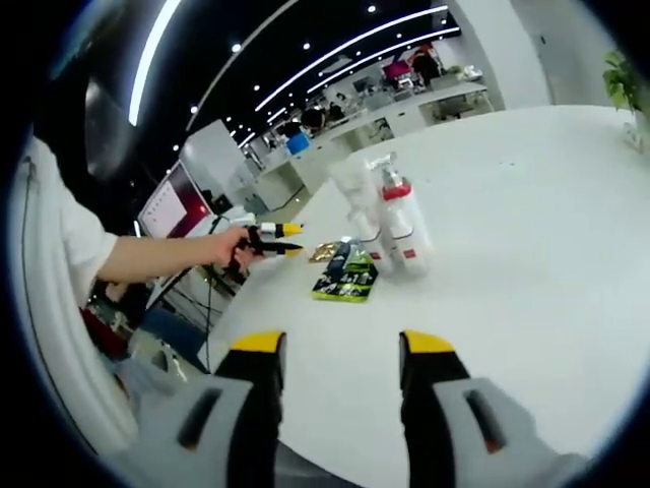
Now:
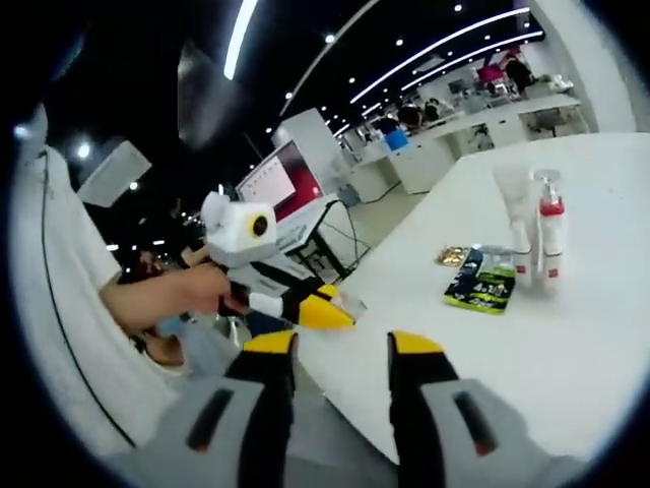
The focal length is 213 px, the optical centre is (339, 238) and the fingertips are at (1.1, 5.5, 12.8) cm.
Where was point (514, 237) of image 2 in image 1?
[356, 227]
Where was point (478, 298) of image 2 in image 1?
[344, 289]
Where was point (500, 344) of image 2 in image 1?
[365, 330]
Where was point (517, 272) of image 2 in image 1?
[373, 259]
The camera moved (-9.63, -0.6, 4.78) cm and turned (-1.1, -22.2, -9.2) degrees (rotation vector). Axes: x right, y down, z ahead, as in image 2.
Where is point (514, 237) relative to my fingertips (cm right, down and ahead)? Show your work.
In image 1: (356, 227)
Lens distortion: too large to triangulate
Depth: about 20.8 cm
Right of the camera: about 22.7 cm
Down from the camera: about -0.1 cm
From the fingertips = (right, down, depth) - fingertips = (22.7, -0.1, 20.8) - (1.1, 5.5, 12.8) = (21.6, -5.6, 8.0) cm
Would closing now pinch that exact spot? no
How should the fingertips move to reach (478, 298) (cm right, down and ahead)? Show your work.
In image 1: (344, 289)
Lens distortion: too large to triangulate
Depth: about 27.8 cm
Right of the camera: about 22.2 cm
Down from the camera: about 9.6 cm
From the fingertips = (right, down, depth) - fingertips = (22.2, 9.6, 27.8) - (1.1, 5.5, 12.8) = (21.1, 4.1, 15.0) cm
Would closing now pinch that exact spot? no
